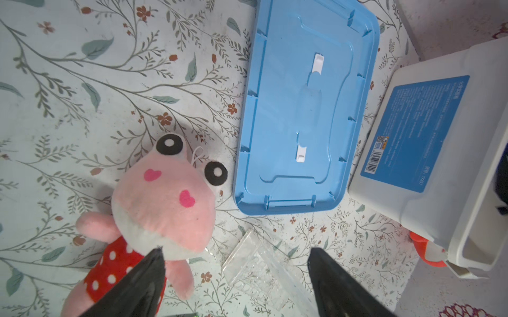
Up or down in the image: which way must the barcode near (376, 154) move to reach the blue label near (422, 106)? Answer in JSON. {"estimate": "up"}
Give the sideways direction in the photo in which the barcode near (376, 154) must be moved to align with the gripper. Answer in JSON. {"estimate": "left"}
Which sideways direction, as seen in the image, moves the gripper away from the blue label near (422, 106)? Answer in JSON. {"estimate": "left"}
Would the gripper's fingertips stop short of the blue label near (422, 106) on a forward move of 60 centimeters? Answer in JSON. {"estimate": false}
